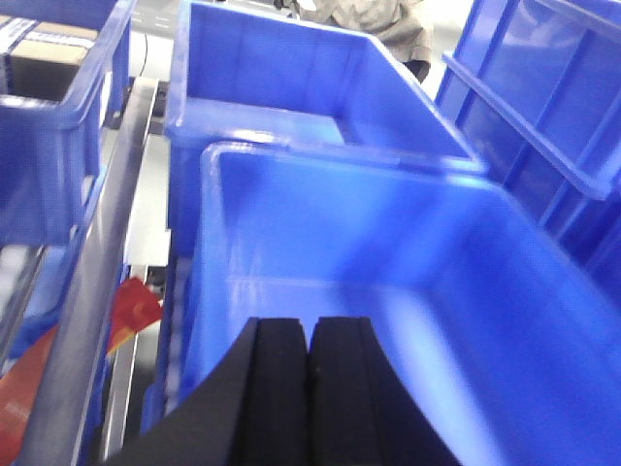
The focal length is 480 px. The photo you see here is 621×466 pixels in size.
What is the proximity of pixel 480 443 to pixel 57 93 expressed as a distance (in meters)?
0.650

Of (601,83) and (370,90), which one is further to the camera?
(370,90)

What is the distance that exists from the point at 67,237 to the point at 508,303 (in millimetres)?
476

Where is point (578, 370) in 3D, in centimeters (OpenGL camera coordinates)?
(24.1, -13.7, -42.0)

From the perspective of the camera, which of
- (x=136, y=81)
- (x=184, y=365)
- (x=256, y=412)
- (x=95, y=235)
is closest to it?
(x=256, y=412)

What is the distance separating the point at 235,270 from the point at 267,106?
1.648 ft

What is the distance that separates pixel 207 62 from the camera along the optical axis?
0.871m

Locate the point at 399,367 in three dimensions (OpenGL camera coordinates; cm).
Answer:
(10.3, -16.1, -50.2)

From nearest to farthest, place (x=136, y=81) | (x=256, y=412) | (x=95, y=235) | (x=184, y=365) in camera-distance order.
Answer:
1. (x=256, y=412)
2. (x=184, y=365)
3. (x=95, y=235)
4. (x=136, y=81)

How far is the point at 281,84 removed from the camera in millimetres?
930

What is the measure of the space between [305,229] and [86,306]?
22.8cm

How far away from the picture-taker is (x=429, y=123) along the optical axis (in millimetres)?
674

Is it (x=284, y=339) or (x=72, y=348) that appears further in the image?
(x=72, y=348)

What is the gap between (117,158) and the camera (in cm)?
67.1

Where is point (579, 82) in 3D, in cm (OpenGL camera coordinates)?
(38.0, 17.8, -66.0)

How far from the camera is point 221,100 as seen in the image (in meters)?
0.924

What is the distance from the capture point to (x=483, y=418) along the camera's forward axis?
0.481 m

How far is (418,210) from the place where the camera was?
0.533 metres

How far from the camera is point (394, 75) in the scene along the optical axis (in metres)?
0.791

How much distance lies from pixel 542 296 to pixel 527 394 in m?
0.096

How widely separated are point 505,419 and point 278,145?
0.349m

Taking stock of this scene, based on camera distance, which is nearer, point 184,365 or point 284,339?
point 284,339

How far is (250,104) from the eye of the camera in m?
0.940
